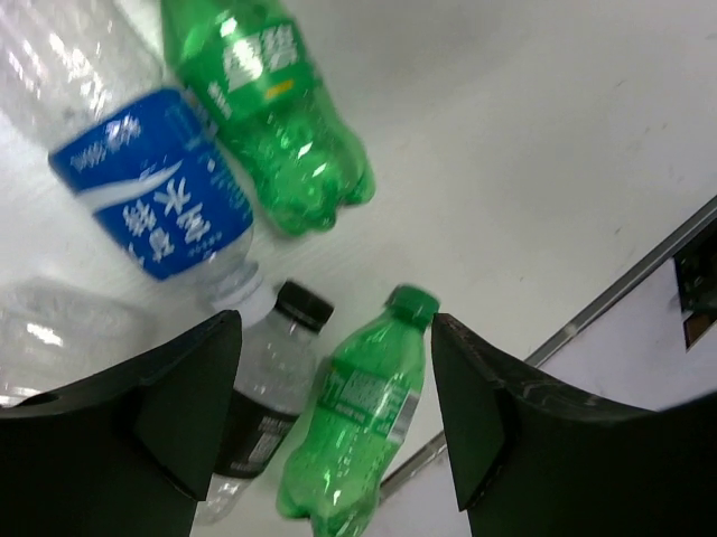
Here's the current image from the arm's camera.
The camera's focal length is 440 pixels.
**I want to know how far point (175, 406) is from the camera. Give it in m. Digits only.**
0.096

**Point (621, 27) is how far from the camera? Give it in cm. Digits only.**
33.4

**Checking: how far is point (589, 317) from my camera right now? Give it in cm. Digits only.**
38.9

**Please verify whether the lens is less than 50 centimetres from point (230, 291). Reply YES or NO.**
YES.

